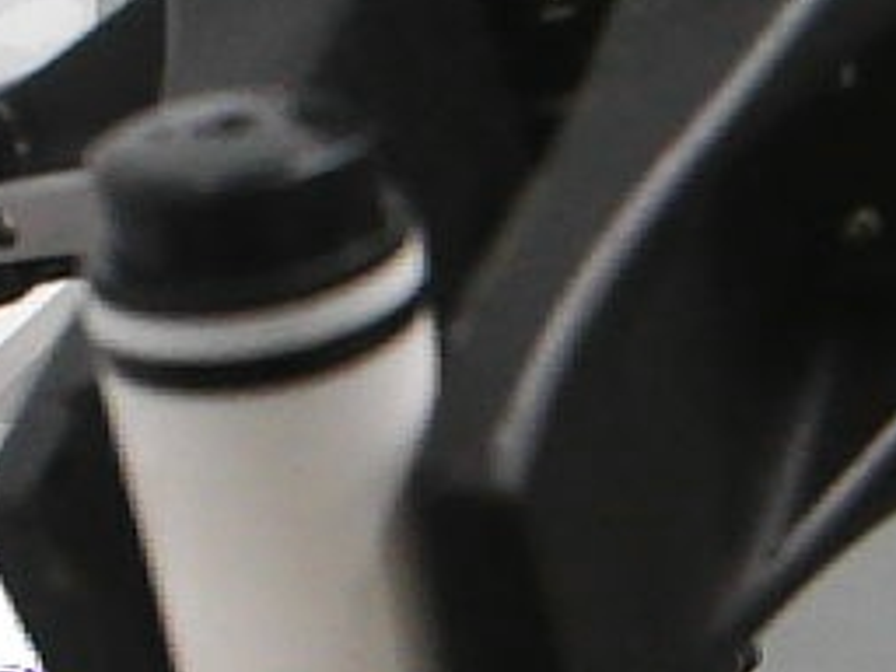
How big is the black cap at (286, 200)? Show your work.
Physical size ≈ 1.3 cm
Edges: (104, 206), (394, 197)
Apparent size = √((394 - 104)² + (206 - 197)²) = 290 px
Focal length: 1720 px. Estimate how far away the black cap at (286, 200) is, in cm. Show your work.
Depth = focal length × physical size / apparent size = 1720 × 1.3 / 290 = 7.7 cm
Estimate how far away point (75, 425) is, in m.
0.09
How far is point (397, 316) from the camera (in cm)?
7.9
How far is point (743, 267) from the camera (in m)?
0.12
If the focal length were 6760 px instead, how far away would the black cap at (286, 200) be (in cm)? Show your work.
Depth = focal length × physical size / apparent size = 6760 × 1.3 / 290 = 30.3 cm
